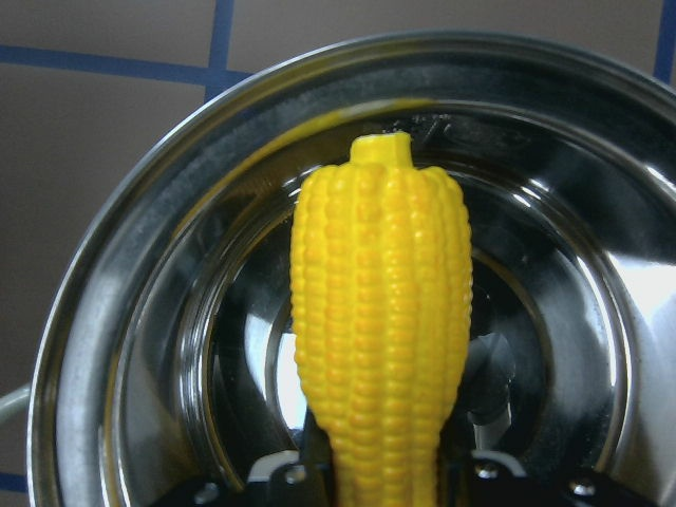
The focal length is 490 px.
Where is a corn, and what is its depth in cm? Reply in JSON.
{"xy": [381, 252], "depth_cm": 12.3}
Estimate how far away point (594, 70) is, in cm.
14.6
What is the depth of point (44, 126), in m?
0.277
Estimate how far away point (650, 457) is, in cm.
19.0
